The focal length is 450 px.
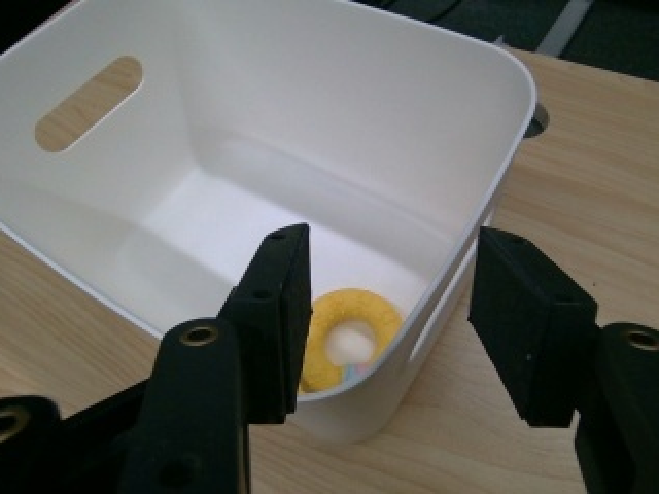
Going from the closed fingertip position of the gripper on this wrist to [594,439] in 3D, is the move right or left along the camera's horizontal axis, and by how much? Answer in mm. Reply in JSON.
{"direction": "right", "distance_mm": 25}

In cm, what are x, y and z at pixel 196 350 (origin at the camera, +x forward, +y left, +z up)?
(6.8, 2.0, -1.5)

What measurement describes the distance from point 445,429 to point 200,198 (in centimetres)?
24.7

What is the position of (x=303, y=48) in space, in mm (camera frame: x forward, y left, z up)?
(272, 15, 120)

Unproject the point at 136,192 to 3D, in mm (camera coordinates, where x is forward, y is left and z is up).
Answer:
(346, 144, 41)

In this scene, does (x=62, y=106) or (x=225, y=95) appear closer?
(x=225, y=95)

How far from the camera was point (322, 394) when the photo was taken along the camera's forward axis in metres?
0.12

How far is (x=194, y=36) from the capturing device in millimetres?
309

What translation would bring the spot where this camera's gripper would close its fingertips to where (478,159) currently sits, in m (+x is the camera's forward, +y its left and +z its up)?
(0.138, -0.070, 0.056)

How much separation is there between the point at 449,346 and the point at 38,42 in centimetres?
29.3

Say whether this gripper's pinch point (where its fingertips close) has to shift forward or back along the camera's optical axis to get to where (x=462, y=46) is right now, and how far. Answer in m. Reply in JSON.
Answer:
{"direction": "forward", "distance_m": 0.093}

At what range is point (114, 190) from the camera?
0.33 metres

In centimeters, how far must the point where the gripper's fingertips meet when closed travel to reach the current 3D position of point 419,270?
19.8

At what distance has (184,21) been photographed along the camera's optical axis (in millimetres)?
303

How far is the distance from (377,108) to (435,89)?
0.05 meters

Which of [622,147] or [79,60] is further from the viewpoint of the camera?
[622,147]

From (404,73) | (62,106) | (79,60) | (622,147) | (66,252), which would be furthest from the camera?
(62,106)

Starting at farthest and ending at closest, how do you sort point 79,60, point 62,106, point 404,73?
point 62,106 > point 79,60 > point 404,73

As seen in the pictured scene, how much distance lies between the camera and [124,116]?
0.31 meters

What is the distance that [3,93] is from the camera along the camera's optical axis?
0.25 meters

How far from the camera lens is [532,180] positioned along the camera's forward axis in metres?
0.33

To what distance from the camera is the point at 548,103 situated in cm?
37.1

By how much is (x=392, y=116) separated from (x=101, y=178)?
0.665 feet

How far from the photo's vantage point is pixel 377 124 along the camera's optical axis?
0.930 ft

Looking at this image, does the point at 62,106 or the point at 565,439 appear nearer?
the point at 565,439

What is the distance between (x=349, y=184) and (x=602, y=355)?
286mm

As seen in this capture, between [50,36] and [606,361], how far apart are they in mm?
304
